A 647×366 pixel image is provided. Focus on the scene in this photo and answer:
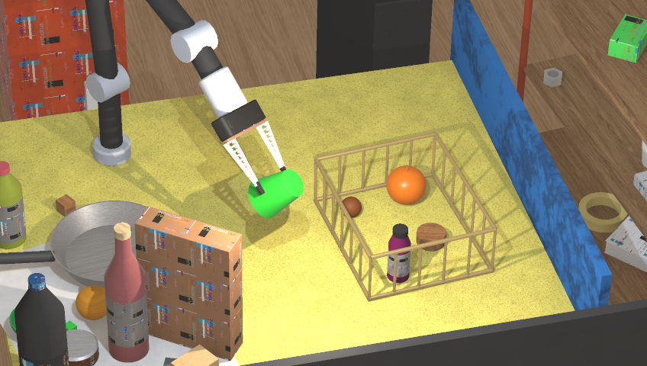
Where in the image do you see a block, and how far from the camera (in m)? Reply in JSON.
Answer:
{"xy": [65, 205], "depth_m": 4.385}

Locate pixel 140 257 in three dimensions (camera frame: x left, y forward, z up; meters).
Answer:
(0.337, 4.020, -0.137)

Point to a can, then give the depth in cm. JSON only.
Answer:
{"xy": [82, 348], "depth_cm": 406.2}

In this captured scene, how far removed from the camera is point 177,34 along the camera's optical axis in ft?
13.374

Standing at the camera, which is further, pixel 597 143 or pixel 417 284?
pixel 597 143

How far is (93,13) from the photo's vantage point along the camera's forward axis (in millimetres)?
4314

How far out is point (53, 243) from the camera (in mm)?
4279

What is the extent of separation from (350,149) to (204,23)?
0.469 metres

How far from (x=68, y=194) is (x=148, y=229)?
53.4 centimetres

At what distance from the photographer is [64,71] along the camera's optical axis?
5.653 m

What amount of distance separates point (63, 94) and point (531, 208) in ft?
5.654

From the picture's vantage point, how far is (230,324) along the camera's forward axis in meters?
4.030

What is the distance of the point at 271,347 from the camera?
4122 mm

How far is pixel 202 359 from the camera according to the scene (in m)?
4.031

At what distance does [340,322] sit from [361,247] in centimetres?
15.1

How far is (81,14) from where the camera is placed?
18.218 feet

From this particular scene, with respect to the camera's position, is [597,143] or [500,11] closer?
[597,143]

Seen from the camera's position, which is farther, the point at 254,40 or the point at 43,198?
the point at 254,40

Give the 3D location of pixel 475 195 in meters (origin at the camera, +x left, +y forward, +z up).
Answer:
(-0.299, 4.293, -0.025)
